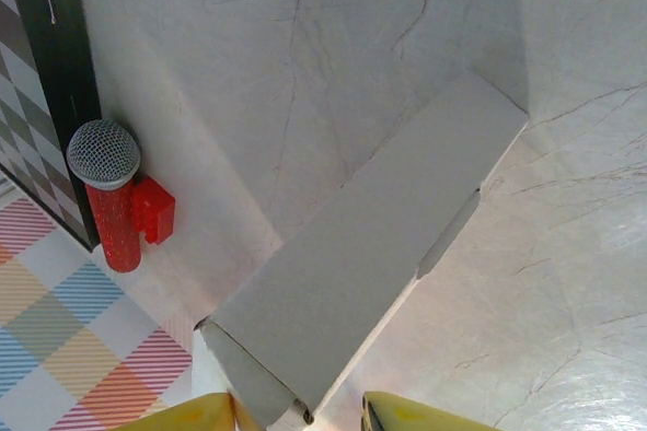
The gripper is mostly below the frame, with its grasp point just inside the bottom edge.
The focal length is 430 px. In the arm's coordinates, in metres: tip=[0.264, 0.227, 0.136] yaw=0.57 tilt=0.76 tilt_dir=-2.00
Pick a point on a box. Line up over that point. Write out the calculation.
Box: at (351, 271)
Spot straight below the gripper: (298, 413)
Error right in the picture: about -0.008 m (measured parallel to the ground, though from here the point appears right of the landing spot)
Error up in the picture: about 0.012 m
Picture right, in the arm's axes = (cos(yaw), sin(yaw)) = (cos(0.57), sin(0.57)) = (0.842, 0.540)
Picture up, in the arm's axes = (-sin(yaw), cos(yaw)) = (-0.540, 0.842)
Move = error right * picture right + error up * picture up = -0.008 * (0.842, 0.540) + 0.012 * (-0.540, 0.842) = (-0.013, 0.006) m
Goal = tip + move = (0.264, 0.227) + (-0.013, 0.006) = (0.251, 0.233) m
Length of the move = sqrt((-0.013)^2 + 0.006^2) = 0.014 m
Lined up before moving (within 0.02 m)? 0.014 < 0.02, so yes
